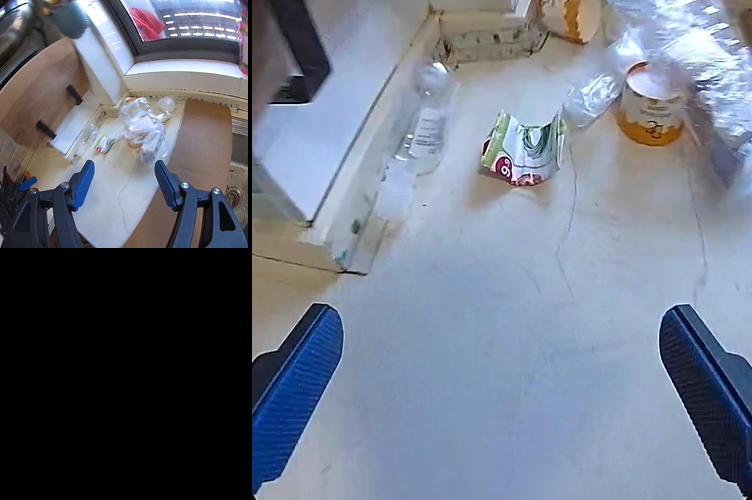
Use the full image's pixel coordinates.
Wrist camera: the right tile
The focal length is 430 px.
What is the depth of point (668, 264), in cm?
26.6
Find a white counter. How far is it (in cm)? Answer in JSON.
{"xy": [498, 349], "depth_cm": 25.3}
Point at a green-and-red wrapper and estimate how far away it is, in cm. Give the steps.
Position in the image: (523, 158)
Endpoints: (482, 149), (562, 150)
Size in pixels = √((562 - 482)² + (150 - 149)²) = 80 px
Actual size ≈ 6.1 cm
Depth = focal length × actual size / size in pixels = 430 × 6.1 / 80 = 32.8 cm
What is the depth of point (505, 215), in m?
0.31
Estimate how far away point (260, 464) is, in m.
0.06
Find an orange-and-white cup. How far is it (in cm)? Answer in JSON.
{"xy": [651, 113], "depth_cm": 30.5}
